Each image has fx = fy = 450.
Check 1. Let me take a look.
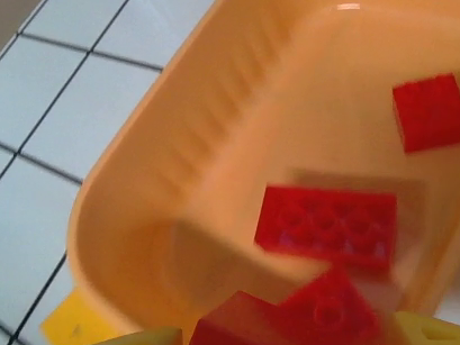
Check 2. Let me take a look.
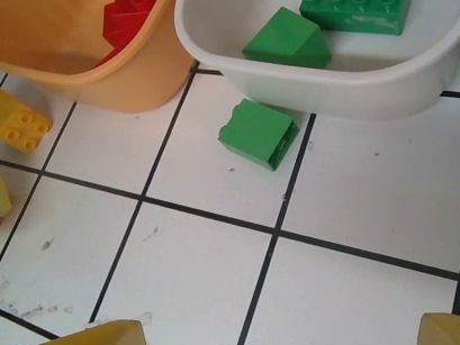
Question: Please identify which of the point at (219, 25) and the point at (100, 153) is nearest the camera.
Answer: the point at (219, 25)

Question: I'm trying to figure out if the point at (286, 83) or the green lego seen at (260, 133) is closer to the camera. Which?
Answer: the point at (286, 83)

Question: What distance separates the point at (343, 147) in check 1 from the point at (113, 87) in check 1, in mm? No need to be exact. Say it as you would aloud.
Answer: one hundred eighty-nine millimetres

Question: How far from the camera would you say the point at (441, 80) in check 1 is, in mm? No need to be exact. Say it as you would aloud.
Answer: two hundred eighteen millimetres

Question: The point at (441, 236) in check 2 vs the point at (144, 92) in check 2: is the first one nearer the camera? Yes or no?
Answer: yes

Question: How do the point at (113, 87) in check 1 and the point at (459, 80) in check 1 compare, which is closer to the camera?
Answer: the point at (459, 80) in check 1

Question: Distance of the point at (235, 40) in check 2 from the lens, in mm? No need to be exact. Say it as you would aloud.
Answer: three hundred three millimetres

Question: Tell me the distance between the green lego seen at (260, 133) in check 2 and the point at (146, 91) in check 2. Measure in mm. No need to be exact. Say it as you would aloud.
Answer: eighty-six millimetres

